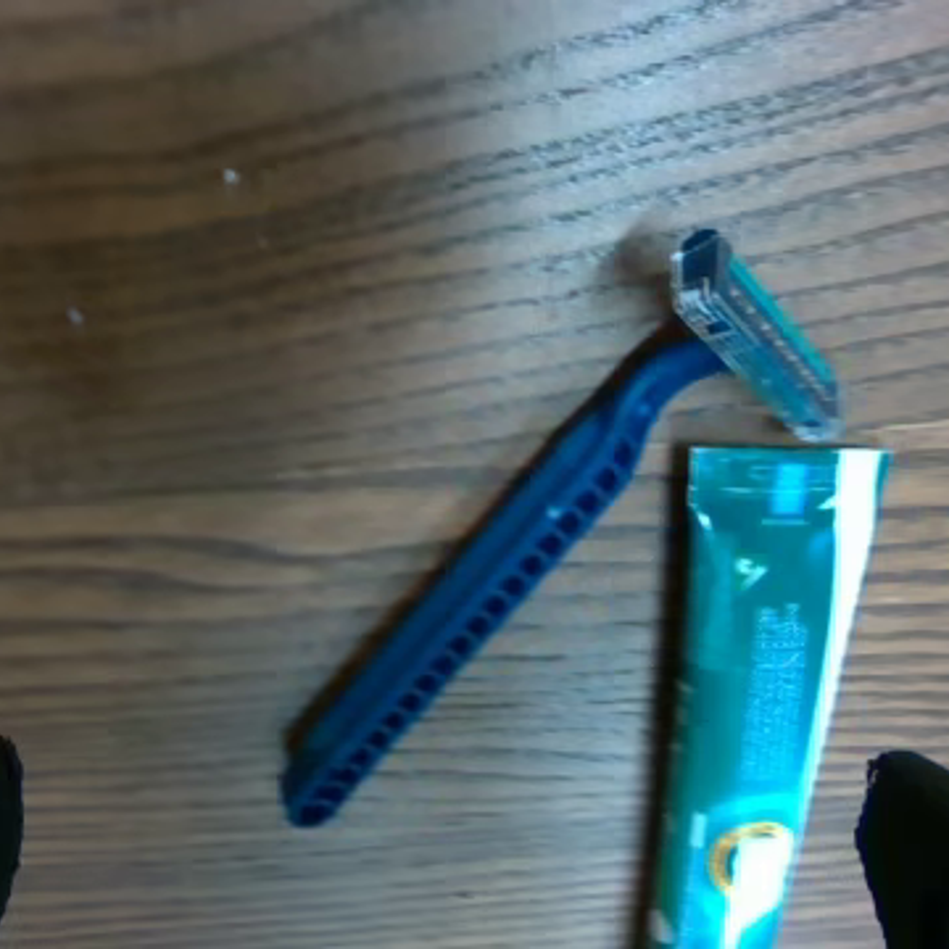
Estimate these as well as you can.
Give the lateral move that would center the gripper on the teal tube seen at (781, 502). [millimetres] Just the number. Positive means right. 53
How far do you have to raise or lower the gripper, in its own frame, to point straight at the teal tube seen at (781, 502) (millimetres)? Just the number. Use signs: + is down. -10
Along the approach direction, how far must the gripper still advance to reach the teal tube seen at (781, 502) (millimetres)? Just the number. 49
